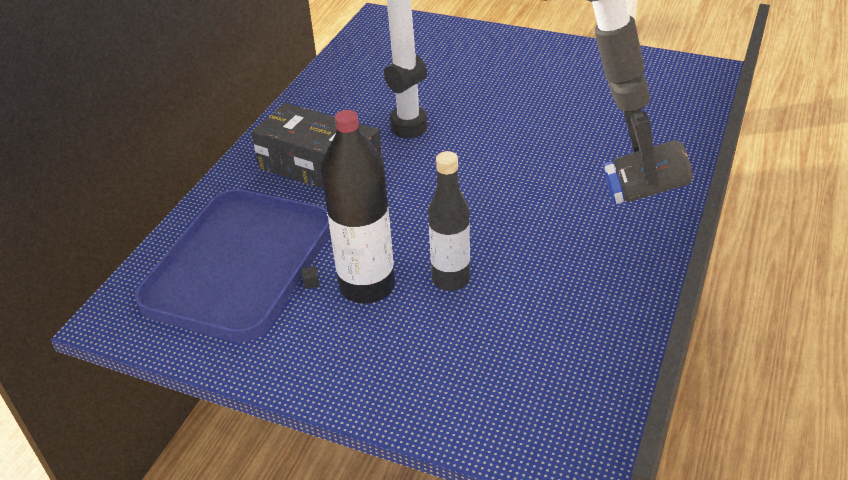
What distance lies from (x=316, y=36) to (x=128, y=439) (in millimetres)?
1931

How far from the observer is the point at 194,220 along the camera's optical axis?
57.89 inches

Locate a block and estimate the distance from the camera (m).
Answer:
(310, 277), 1.357 m

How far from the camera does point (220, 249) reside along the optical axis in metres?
1.444

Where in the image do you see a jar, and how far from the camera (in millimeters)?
[633,175], 1260 millimeters

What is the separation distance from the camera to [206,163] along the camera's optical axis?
1.891 meters

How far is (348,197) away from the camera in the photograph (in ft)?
3.949

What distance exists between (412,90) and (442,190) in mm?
414

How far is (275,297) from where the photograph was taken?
1.357m

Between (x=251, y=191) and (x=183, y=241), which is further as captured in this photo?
(x=251, y=191)

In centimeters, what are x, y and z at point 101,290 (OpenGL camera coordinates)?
(-50.7, -7.9, -139.0)

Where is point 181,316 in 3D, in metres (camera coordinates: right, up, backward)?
(-0.359, -0.113, -1.308)

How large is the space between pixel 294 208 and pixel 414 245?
0.225 meters

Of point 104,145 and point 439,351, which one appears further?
point 104,145

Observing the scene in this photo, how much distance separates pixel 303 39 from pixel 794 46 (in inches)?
74.96

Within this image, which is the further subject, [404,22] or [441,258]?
[404,22]

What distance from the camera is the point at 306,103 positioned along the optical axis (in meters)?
1.760

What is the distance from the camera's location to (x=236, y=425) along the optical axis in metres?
2.032

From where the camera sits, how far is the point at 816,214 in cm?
248.2
